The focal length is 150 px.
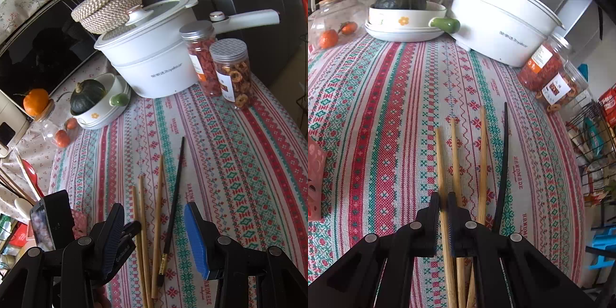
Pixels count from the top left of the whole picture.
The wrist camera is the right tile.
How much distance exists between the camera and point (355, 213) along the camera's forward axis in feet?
0.298

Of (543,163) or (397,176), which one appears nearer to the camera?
(397,176)

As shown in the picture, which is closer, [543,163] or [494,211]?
[494,211]

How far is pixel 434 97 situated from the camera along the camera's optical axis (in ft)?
0.547

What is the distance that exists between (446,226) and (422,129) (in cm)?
9.7

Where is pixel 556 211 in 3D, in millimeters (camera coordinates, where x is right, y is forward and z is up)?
(144, 172, -82)

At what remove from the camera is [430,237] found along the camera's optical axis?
69 mm

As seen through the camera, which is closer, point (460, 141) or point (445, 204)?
point (445, 204)

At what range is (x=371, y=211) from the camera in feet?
0.322

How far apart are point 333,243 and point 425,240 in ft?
0.318

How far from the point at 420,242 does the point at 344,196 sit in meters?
0.085

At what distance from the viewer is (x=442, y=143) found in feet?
0.481

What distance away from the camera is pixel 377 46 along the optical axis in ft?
0.567

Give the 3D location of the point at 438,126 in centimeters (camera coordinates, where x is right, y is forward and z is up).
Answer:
(-2.5, 15.3, 2.9)

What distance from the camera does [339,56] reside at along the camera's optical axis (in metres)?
0.137

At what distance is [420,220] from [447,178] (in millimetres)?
58

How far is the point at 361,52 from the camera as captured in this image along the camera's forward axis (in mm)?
157
